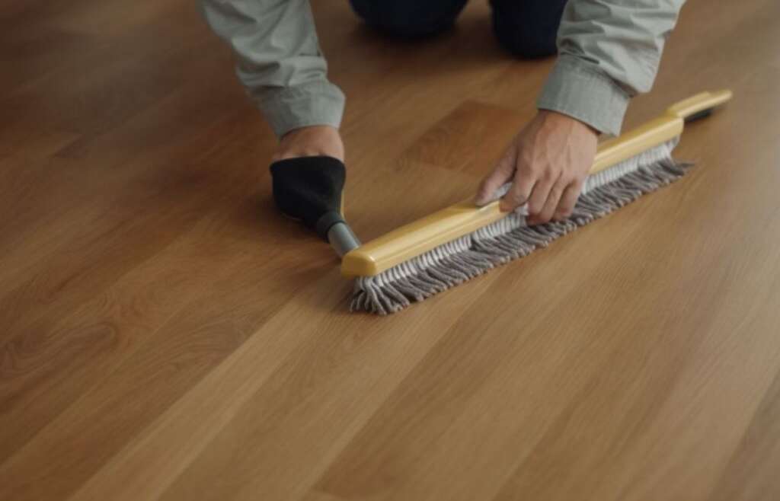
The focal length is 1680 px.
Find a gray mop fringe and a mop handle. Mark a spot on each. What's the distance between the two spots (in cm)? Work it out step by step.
Gray mop fringe: pixel (500, 243), depth: about 203.3 cm
Mop handle: pixel (490, 212), depth: about 199.7 cm
Offset in the image plane: about 3.9 cm
Depth offset = 203.3 - 199.7 = 3.6 cm
Distance = sqrt(offset in the image plane^2 + depth offset^2) = sqrt(3.9^2 + 3.6^2) = 5.3 cm
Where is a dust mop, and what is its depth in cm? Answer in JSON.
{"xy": [470, 224], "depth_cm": 198.1}
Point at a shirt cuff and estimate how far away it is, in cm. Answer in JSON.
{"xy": [584, 95], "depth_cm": 202.8}
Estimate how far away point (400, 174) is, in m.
2.252
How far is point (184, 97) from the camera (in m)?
2.525
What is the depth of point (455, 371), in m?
1.845
